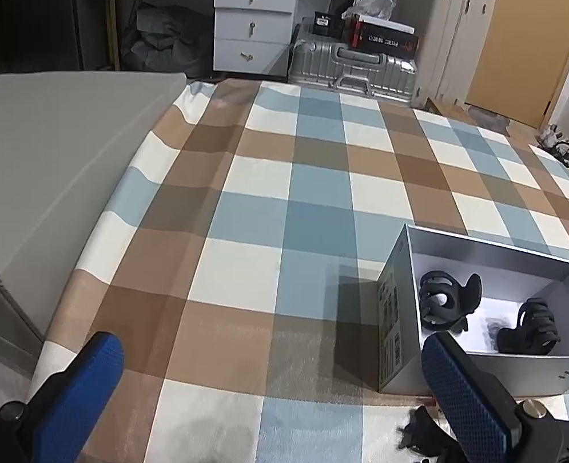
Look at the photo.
**How far apart, point to point, are the closed grey case near 9,189 and the checked cloth near 272,201, in inches? Answer in JSON.**
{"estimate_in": 9.7}

**Estimate the camera's range to the spot at 82,88. Report lengths in inches. Answer in JSON.**
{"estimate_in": 15.1}

**Please estimate how far the spot at 145,151 lies from the spot at 222,279. Report lengths in inches. Answer in JSON.**
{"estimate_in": 6.8}

**Checking: how far is the closed grey case near 9,189 from my camera right now, in inches? Answer in JSON.**
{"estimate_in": 9.3}

**the depth at the spot at 164,54, in inches? Answer in JSON.**
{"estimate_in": 58.0}

